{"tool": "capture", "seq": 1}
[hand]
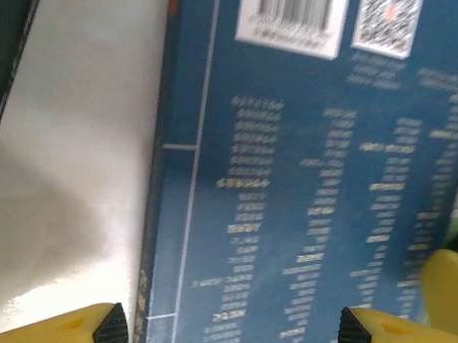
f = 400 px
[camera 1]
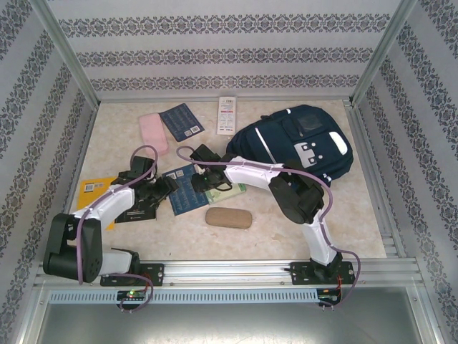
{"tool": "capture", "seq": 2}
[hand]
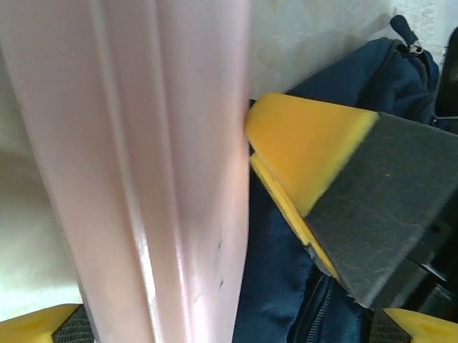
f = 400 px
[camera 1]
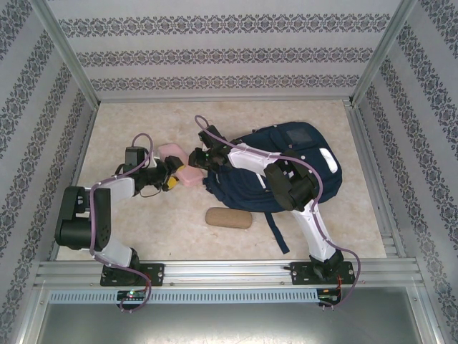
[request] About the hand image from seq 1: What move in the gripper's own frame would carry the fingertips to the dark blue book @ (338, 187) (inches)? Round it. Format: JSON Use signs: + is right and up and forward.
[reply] {"right_in": 1, "up_in": 0, "forward_in": 2}
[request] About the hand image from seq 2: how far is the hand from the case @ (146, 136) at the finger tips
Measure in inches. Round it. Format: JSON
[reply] {"value_in": 2}
